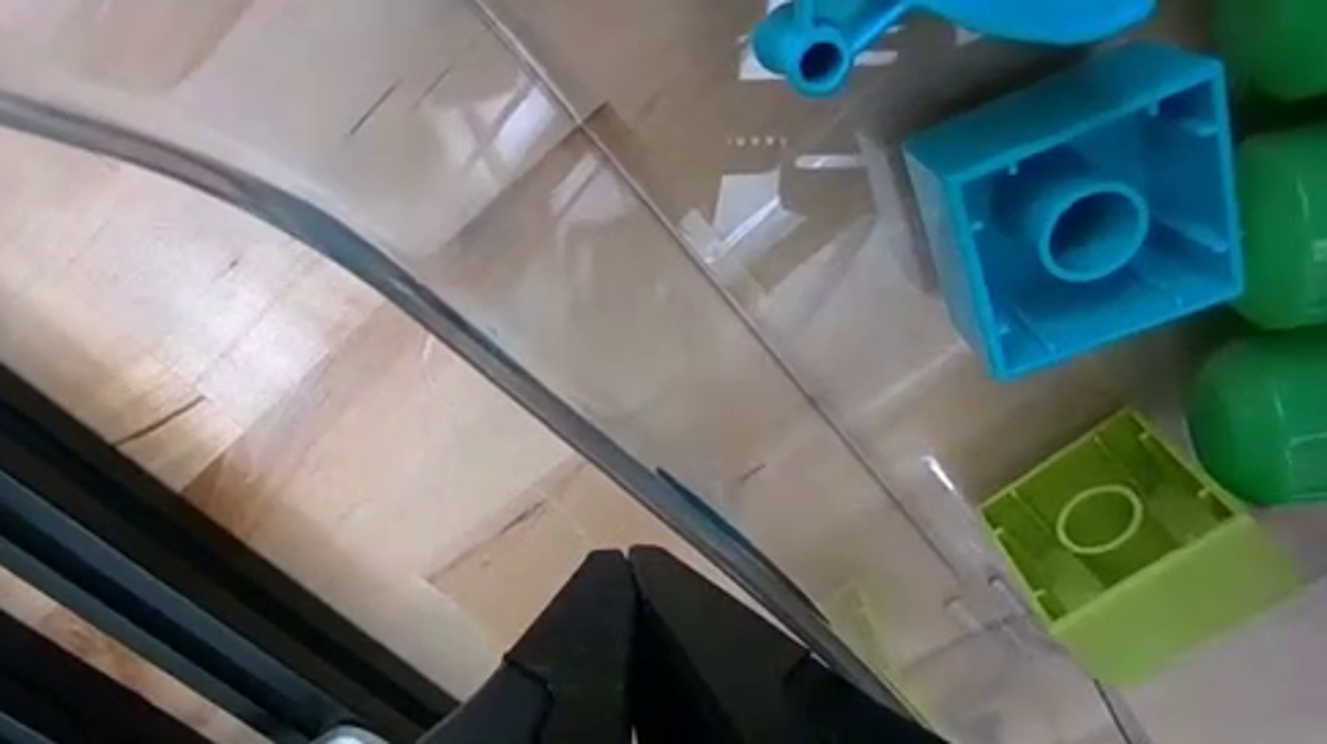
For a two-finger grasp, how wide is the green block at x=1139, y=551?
3 cm.
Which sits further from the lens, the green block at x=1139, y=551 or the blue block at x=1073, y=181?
The green block.
